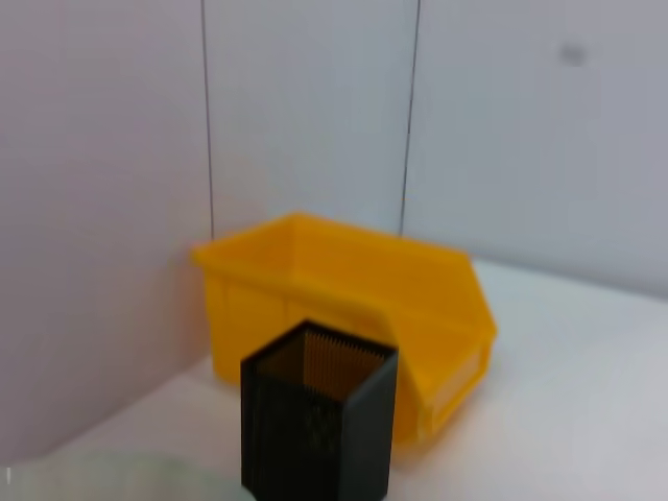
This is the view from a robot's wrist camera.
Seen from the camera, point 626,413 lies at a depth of four hundred eighty millimetres.
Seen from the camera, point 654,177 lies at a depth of six hundred seventy-five millimetres.
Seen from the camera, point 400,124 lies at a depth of eight hundred eighteen millimetres.
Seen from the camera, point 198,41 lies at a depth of four hundred ninety-eight millimetres.
